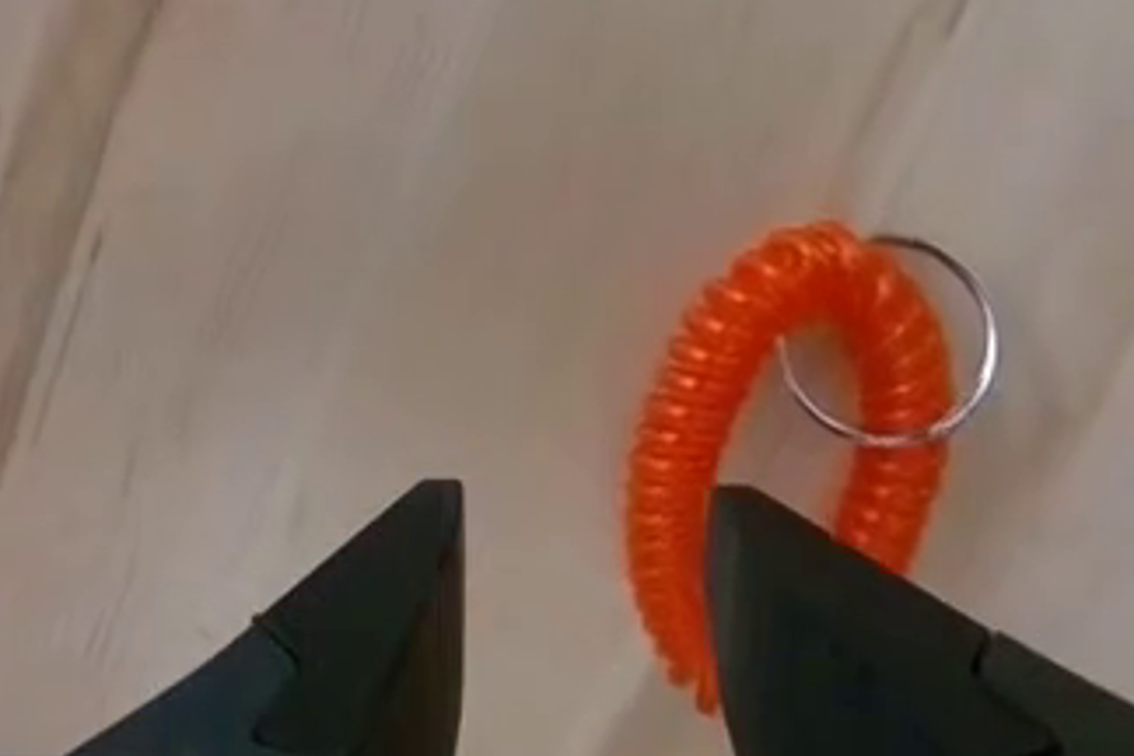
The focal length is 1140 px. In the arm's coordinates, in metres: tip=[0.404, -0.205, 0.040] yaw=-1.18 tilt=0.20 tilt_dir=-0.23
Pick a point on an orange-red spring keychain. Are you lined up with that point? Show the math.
Orange-red spring keychain: at (789, 435)
Going straight down, the gripper lands at: (555, 458)
Gap right in the image ~ 0.028 m
Gap up in the image ~ 0.003 m
Image right, in the arm's axes = (cos(yaw), sin(yaw)) = (cos(-1.18), sin(-1.18)) = (0.381, -0.925)
Image up, in the arm's axes = (-sin(yaw), cos(yaw)) = (0.925, 0.381)
Move = gap right * image right + gap up * image up = 0.028 * (0.381, -0.925) + 0.003 * (0.925, 0.381) = (0.013, -0.025) m
Target = tip + move = (0.404, -0.205) + (0.013, -0.025) = (0.417, -0.230) m
Length of the move = sqrt(0.013**2 + (-0.025)**2) = 0.028 m
Lined up (within 0.02 m)? 0.028 >= 0.02, so no
